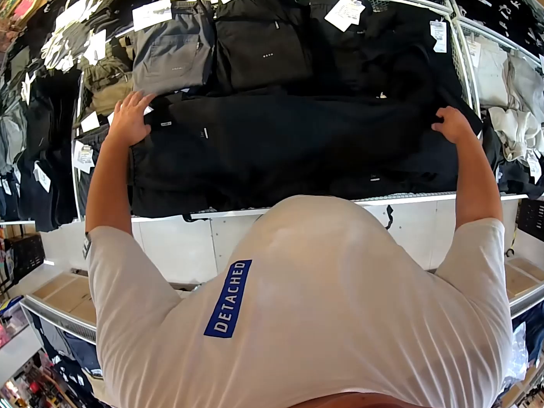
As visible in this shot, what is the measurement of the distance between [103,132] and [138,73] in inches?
8.33

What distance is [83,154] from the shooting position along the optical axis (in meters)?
0.602

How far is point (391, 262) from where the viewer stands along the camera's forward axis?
0.280 metres

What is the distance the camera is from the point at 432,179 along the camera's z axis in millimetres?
596

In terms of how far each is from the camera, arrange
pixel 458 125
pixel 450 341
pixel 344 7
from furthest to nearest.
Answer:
pixel 344 7
pixel 458 125
pixel 450 341

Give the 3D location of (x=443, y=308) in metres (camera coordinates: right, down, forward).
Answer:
(0.189, 0.119, 0.195)

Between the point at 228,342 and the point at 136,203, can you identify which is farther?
the point at 136,203

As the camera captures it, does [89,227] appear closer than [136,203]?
Yes

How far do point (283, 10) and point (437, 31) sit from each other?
529 millimetres

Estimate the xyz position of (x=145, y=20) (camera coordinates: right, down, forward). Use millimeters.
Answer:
(-385, -535, 468)

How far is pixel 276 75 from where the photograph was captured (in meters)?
0.593

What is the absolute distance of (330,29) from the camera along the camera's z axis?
589 mm

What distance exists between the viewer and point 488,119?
1.740 feet

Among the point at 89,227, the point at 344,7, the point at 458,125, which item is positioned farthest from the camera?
the point at 344,7

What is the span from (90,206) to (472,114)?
1034mm

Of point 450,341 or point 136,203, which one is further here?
point 136,203

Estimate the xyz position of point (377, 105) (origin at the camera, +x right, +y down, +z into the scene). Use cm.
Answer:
(27.4, -26.1, 54.6)

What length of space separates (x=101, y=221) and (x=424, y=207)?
5.562 feet

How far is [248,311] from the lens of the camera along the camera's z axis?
0.240 m

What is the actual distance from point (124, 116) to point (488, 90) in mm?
1193

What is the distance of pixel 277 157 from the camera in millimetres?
600

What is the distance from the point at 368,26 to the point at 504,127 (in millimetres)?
558

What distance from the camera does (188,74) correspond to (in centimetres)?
56.2
